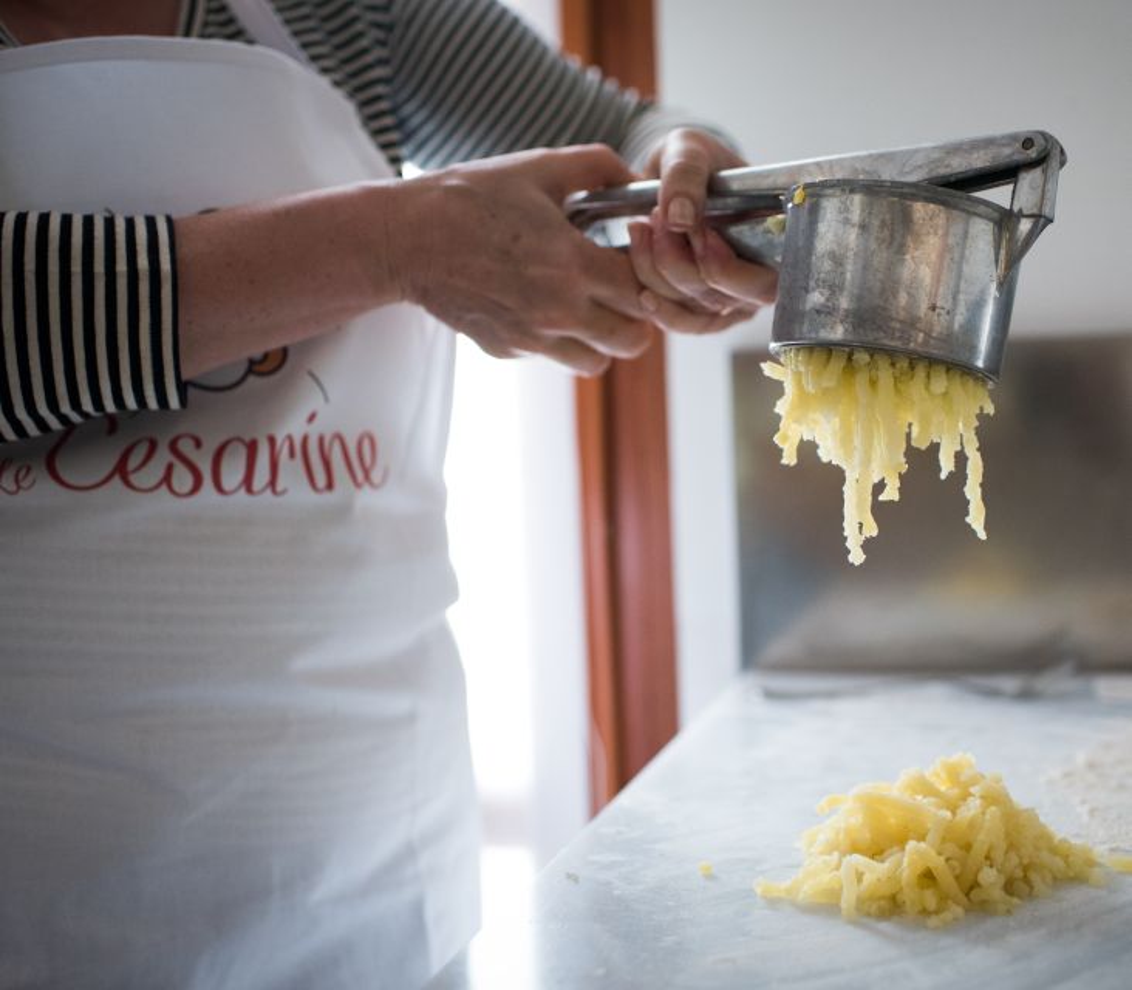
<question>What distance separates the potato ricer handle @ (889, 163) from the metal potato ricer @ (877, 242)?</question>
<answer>0.042 metres</answer>
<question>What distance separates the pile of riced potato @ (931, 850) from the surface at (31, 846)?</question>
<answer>0.363 metres</answer>
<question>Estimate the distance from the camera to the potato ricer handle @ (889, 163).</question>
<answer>0.715 metres</answer>
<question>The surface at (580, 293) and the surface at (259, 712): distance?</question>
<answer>0.232 metres</answer>
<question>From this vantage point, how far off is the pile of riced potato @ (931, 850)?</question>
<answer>0.723 metres</answer>
